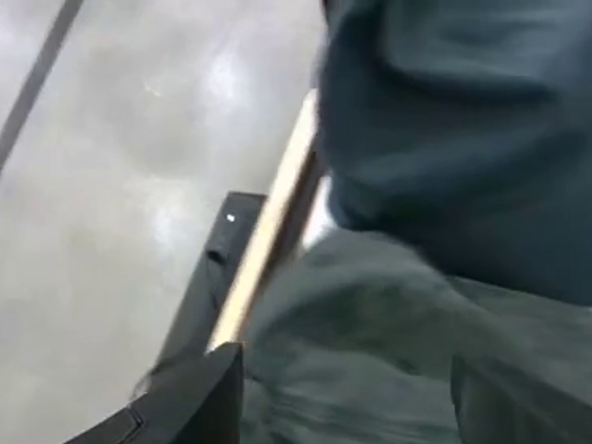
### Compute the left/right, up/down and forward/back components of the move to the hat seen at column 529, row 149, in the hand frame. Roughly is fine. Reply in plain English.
Estimate: 3 inches to the right, 1 inch up and 5 inches forward.

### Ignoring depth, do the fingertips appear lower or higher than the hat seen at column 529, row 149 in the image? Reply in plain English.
In the image, the fingertips appear lower than the hat seen at column 529, row 149.

